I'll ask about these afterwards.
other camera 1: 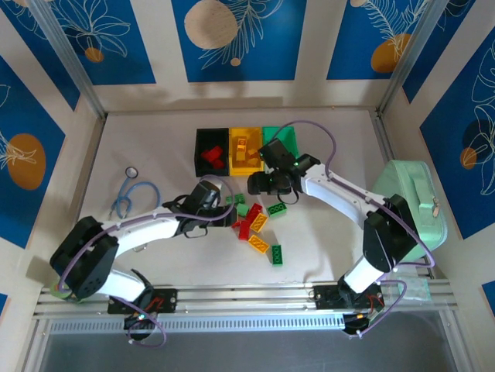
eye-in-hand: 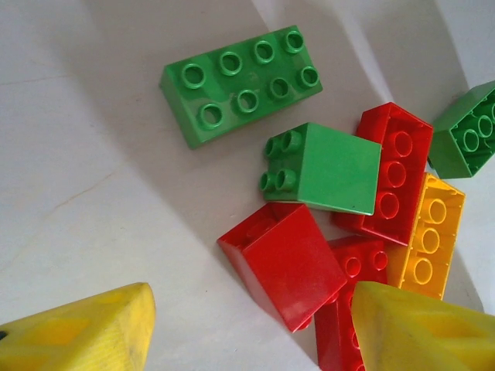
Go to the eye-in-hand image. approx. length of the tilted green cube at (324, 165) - 2 inches
